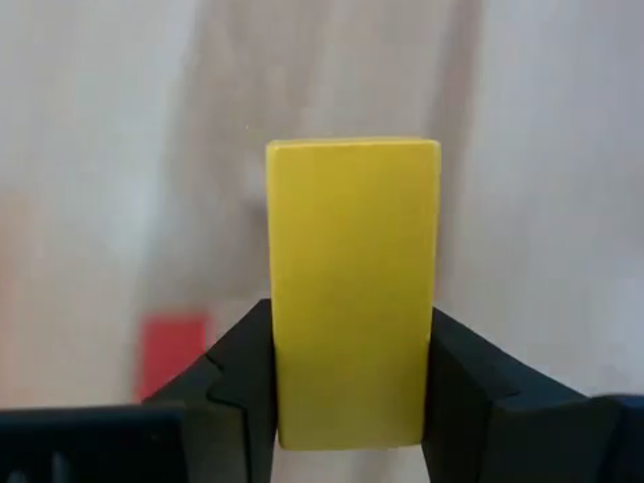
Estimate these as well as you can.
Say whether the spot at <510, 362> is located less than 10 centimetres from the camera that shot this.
yes

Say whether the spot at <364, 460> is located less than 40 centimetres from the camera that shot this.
yes

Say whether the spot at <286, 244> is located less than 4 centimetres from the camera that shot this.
no

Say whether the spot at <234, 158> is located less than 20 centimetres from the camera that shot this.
yes

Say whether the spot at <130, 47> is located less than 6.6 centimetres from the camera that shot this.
no

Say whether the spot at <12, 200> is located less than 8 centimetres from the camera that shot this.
no

